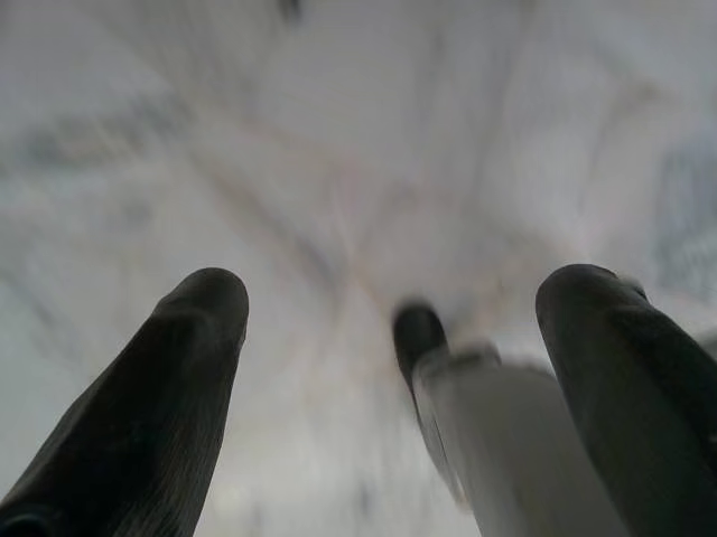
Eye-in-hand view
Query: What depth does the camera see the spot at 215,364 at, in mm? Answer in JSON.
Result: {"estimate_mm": 80}
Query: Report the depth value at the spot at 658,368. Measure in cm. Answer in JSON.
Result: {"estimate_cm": 6.5}
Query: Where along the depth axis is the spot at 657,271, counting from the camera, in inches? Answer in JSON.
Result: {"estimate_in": 24.7}
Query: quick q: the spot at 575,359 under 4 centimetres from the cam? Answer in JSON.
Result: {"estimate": false}
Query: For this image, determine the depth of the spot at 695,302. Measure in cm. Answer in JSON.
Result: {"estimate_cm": 62.8}
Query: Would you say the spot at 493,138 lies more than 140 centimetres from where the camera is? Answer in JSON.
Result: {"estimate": false}
